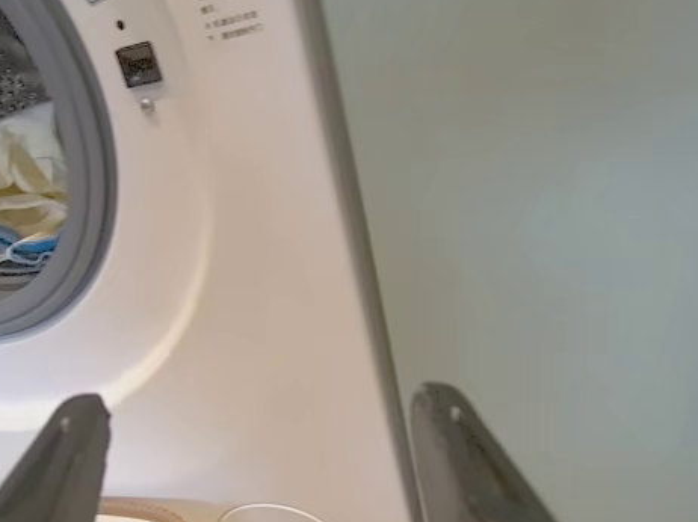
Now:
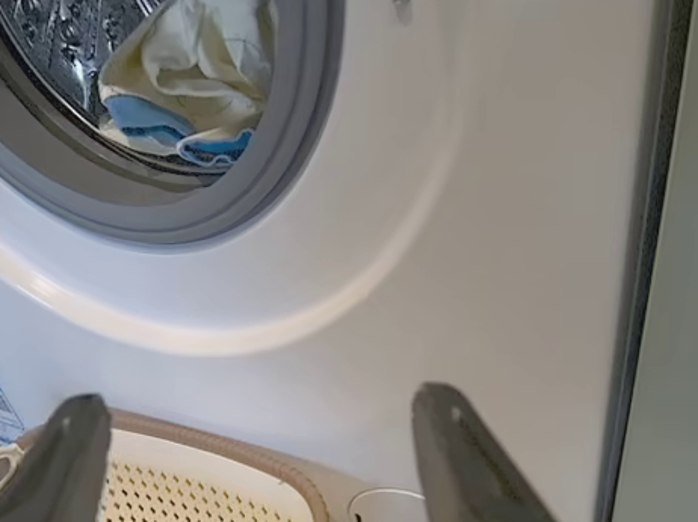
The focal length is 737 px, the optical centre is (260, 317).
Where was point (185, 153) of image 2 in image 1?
[14, 256]
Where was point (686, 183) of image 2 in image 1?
[372, 206]
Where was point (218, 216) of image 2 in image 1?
[46, 302]
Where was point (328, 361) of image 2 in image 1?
[165, 404]
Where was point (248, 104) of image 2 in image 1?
[63, 209]
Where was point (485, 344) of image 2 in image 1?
[278, 359]
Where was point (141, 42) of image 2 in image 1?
out of view
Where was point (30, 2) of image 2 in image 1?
out of view
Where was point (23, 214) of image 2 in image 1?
out of view
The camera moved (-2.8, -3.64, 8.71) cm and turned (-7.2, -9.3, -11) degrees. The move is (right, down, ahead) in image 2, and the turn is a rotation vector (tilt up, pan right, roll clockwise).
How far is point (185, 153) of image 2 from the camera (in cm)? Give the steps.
In image 1: (14, 256)
Lens distortion: small
Without the rotation = (14, 256) rotated by (7.2, 9.3, 11) degrees = (161, 132)
Shift in x = 161 - 185 = -24 px
Pixels from centre = 161 - 260 = -99 px
Depth = (focal length * move right - pixels from centre * move ahead) / shift = (737 * (-2.8) - (-99) * 8.71) / (-24) = (-2063.6 - (-862.29)) / (-24) = -1201.31 / (-24) = 50.1 cm
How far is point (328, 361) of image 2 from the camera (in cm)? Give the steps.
In image 1: (165, 404)
Lens distortion: small
Without the rotation = (165, 404) rotated by (7.2, 9.3, 11) degrees = (279, 303)
Shift in y = 303 - 361 = -58 px
Pixels from centre = 303 - 317 = -14 px
Depth = (focal length * move down - pixels from centre * move ahead) / shift = (737 * (-3.64) - (-14) * 8.71) / (-58) = (-2682.68 - (-121.94)) / (-58) = -2560.74 / (-58) = 44.2 cm
